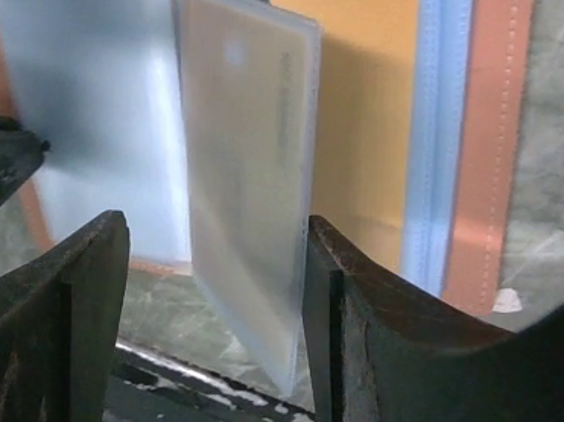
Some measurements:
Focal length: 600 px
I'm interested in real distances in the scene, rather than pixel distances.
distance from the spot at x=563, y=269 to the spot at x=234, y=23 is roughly four inches
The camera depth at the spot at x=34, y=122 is seven inches.
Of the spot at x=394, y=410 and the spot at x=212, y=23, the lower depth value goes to the spot at x=394, y=410.
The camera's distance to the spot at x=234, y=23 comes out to five inches.
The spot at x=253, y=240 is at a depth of six inches.
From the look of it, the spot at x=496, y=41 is six inches from the camera.
